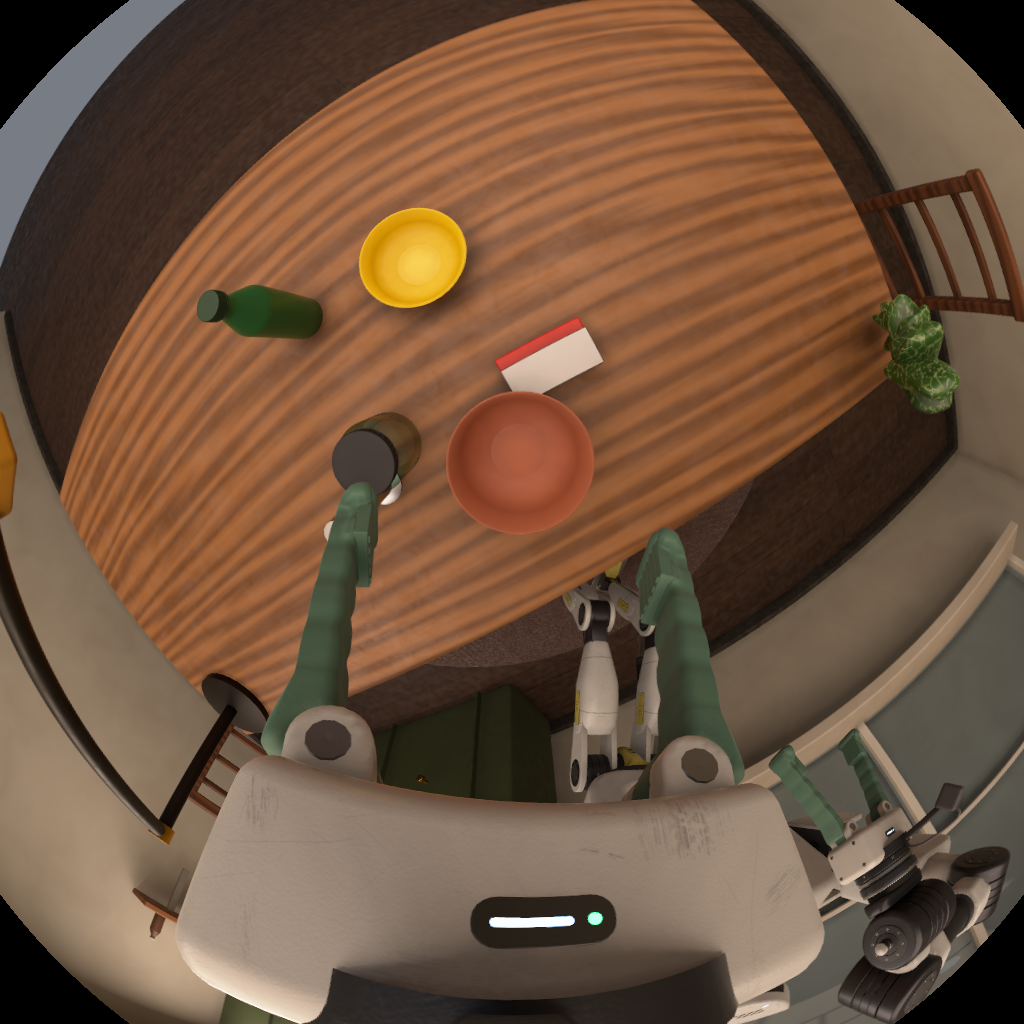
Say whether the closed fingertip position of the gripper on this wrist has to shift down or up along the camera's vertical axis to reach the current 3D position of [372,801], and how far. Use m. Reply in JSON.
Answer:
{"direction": "down", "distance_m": 0.031}

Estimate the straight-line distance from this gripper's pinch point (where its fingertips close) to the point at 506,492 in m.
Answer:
0.371

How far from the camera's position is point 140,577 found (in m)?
0.633

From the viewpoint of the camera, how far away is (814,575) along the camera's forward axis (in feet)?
5.283

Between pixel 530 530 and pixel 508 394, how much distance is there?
0.174 m

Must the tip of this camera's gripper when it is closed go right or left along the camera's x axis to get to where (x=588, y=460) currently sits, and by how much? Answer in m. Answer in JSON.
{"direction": "right", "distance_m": 0.094}

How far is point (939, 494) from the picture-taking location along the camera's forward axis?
4.285 ft

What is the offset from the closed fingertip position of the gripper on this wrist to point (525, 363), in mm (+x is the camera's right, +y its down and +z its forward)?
(17, -205, 302)

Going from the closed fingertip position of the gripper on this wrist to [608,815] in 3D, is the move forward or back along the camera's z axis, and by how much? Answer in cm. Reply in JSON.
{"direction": "back", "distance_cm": 13.1}

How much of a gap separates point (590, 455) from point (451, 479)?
0.566 feet

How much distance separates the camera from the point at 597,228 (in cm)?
42.5

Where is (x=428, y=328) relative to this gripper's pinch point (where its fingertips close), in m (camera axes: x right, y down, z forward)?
(-0.115, -0.262, 0.302)

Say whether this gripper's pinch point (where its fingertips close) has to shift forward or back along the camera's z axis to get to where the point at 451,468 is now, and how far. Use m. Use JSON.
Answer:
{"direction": "forward", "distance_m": 0.292}

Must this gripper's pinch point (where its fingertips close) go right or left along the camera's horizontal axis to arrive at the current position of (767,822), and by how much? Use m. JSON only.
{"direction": "right", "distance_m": 0.044}

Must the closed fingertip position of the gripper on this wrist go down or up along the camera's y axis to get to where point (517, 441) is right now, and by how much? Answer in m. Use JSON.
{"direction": "up", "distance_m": 0.109}

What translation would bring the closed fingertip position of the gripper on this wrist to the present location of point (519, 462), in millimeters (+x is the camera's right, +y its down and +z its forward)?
(10, -81, 367)

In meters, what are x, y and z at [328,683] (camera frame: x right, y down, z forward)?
(-0.041, 0.038, 0.074)

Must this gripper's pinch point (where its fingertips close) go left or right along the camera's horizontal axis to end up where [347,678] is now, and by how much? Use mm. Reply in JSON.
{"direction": "left", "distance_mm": 46}

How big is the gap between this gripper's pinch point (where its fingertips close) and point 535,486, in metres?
0.374

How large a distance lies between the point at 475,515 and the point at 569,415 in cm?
17.1
